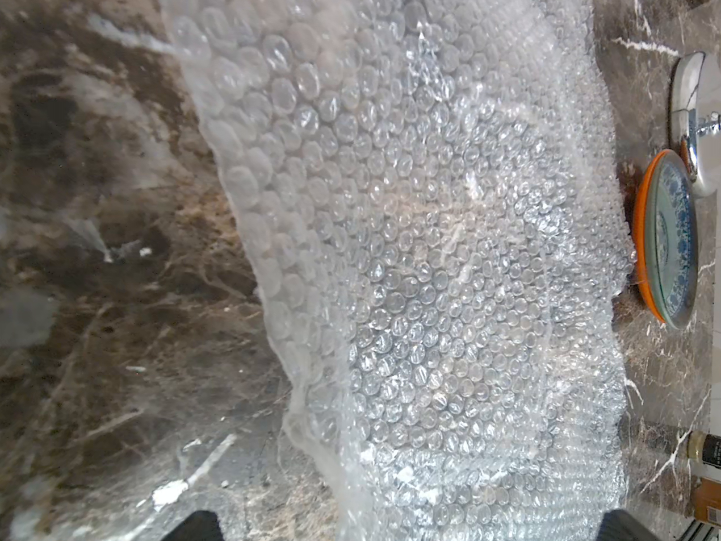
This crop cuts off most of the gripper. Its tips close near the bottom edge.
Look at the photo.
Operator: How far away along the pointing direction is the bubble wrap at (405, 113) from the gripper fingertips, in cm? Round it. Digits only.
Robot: 13
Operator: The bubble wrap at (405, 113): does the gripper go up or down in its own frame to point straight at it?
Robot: up
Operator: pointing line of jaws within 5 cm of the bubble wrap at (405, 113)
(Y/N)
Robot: N.
